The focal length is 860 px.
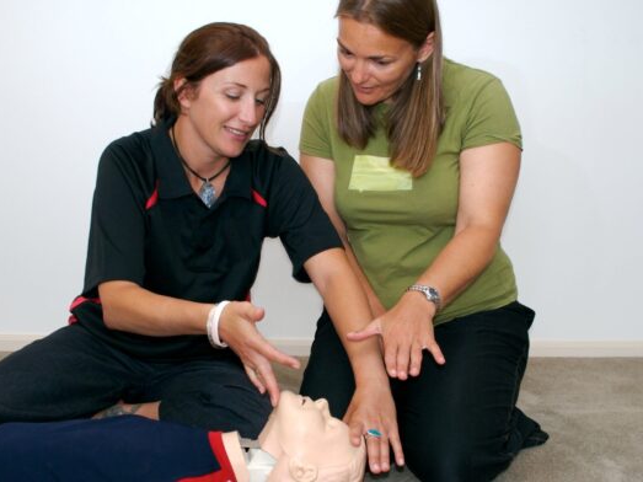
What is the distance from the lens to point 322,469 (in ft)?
4.28

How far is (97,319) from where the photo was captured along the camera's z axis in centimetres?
174

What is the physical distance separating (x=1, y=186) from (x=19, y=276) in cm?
29

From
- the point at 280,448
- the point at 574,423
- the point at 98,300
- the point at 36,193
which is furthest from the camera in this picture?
the point at 36,193

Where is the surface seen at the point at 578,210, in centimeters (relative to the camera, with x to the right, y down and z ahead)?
(88, -10, 291)

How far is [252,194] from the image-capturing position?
1.80 m

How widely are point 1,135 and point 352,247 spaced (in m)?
1.28

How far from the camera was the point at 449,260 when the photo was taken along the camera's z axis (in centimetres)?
183

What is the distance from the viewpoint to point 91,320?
1.75 metres

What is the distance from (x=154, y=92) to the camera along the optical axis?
8.94 ft

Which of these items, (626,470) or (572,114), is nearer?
(626,470)

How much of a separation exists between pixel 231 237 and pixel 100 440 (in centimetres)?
60

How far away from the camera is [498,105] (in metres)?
1.93

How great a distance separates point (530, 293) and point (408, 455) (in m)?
1.27

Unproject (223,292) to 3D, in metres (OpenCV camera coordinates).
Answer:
(-0.20, 0.11, 1.78)

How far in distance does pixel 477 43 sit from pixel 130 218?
1523 mm

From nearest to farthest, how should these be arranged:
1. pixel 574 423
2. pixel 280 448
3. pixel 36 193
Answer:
1. pixel 280 448
2. pixel 574 423
3. pixel 36 193

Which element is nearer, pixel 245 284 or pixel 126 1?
pixel 245 284

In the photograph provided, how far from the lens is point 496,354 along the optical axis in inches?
73.8

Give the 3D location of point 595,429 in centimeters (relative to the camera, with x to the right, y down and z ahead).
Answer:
(72, 49, 223)

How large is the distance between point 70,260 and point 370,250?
1.21 metres

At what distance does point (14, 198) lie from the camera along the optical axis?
2.75 meters

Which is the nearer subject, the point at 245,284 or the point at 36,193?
the point at 245,284
